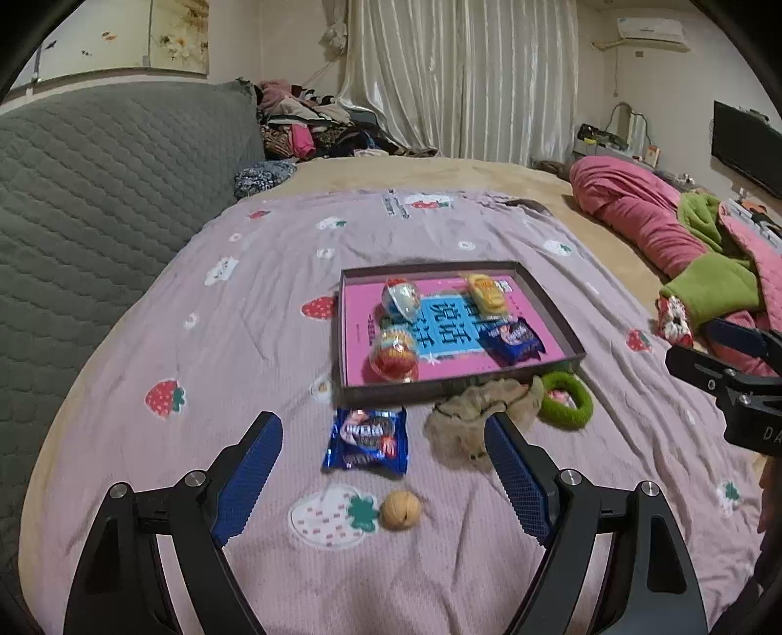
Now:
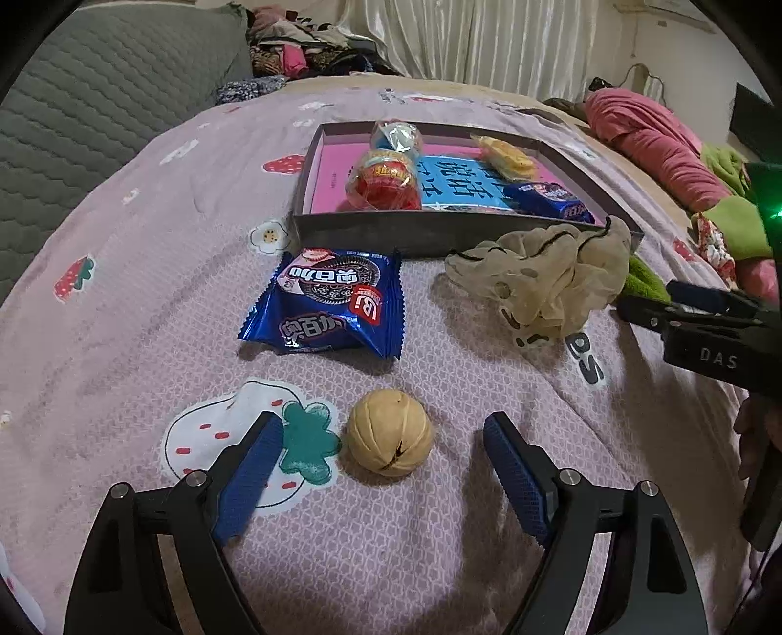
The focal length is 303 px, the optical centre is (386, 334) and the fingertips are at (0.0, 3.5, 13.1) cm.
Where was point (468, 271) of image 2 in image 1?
[442, 423]
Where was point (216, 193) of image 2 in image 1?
[271, 337]
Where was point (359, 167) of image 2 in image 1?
[377, 345]
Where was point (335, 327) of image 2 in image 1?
[373, 459]
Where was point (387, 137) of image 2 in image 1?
[394, 301]
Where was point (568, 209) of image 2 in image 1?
[523, 350]
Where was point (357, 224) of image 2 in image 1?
[380, 390]
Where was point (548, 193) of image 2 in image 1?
[510, 336]
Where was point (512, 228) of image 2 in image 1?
[475, 380]
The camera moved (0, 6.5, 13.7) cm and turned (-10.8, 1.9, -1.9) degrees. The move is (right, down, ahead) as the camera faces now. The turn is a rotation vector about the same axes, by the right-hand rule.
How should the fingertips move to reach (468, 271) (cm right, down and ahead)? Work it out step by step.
Match in image 1: (442, 423)
Lens distortion: too large to triangulate
Depth by eye ≈ 14.4 cm
Right of the camera ≈ 4.1 cm
Down from the camera ≈ -3.2 cm
Offset = (right, down, depth) - fingertips = (4.1, -3.2, 14.4) - (0.0, 3.5, 13.1) = (4.1, -6.7, 1.3) cm
Is that point where the fingertips would close? no
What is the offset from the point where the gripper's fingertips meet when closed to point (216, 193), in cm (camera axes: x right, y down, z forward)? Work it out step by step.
Match in image 1: (271, 337)
Lens distortion: too large to triangulate
Depth by eye ≈ 23.5 cm
Right of the camera ≈ -16.4 cm
Down from the camera ≈ -13.6 cm
Offset = (right, down, depth) - fingertips = (-16.4, -13.6, 23.5) - (0.0, 3.5, 13.1) = (-16.4, -17.1, 10.4) cm
Is that point where the fingertips would close? no
